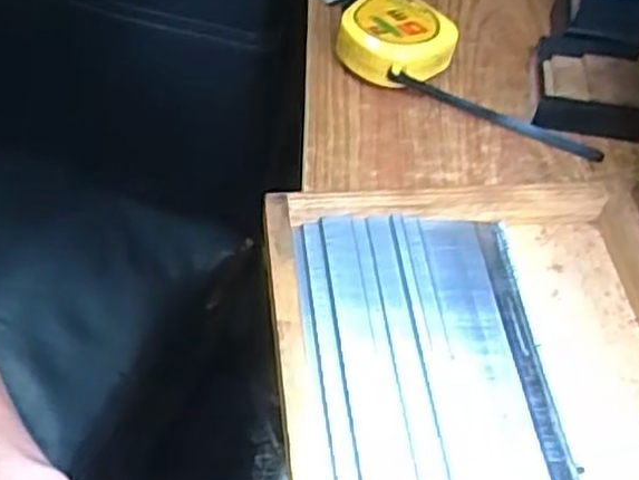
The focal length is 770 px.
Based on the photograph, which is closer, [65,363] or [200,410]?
[65,363]

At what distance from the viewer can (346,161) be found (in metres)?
0.458

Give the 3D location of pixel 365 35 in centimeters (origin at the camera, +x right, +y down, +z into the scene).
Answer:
(2.8, -12.6, 48.0)

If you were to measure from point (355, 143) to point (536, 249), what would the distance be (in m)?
0.123

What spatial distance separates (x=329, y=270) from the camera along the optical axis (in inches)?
15.42

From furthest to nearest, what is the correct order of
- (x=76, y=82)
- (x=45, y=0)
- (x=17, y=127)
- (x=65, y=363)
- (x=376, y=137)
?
(x=17, y=127), (x=76, y=82), (x=45, y=0), (x=65, y=363), (x=376, y=137)

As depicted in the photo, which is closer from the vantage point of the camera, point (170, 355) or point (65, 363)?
point (65, 363)

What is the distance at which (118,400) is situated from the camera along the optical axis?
0.764 meters

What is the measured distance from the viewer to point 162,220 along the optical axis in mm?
899

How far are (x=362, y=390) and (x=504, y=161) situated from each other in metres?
0.190

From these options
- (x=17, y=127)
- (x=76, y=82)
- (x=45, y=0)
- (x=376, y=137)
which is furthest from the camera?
(x=17, y=127)

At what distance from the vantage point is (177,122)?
3.122ft

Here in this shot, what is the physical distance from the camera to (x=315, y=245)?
15.75 inches

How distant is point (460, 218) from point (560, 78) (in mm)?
142

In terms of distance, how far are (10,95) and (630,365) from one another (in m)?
0.863

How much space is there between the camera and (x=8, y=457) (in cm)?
29.5

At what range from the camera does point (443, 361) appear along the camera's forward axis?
0.371m

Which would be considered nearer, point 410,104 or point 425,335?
point 425,335

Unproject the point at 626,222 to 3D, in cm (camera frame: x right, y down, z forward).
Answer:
(16.0, -0.9, 41.0)

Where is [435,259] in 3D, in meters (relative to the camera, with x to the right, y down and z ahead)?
(0.060, 0.010, 0.405)

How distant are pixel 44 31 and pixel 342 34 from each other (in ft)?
1.707

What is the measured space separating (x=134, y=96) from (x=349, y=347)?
658 millimetres

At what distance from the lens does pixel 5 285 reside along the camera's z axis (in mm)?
777
